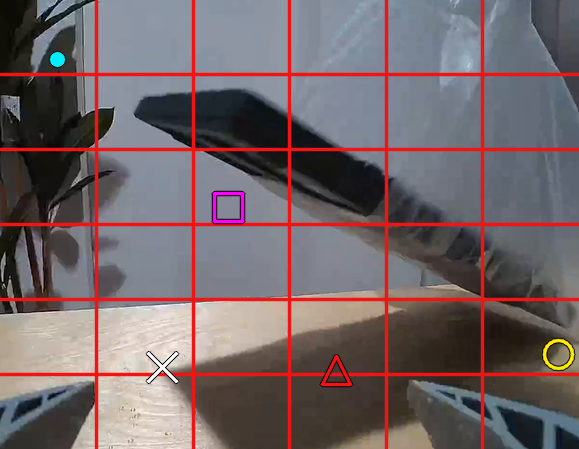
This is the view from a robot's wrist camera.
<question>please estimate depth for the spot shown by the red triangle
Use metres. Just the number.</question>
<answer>0.379</answer>
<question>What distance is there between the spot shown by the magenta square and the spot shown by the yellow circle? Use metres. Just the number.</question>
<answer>1.492</answer>
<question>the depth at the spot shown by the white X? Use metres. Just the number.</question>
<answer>0.371</answer>
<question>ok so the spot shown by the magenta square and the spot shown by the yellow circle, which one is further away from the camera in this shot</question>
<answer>spot shown by the magenta square</answer>
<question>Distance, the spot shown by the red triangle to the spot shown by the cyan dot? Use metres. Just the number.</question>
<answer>1.390</answer>
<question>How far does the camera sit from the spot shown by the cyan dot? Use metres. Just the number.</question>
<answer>1.370</answer>
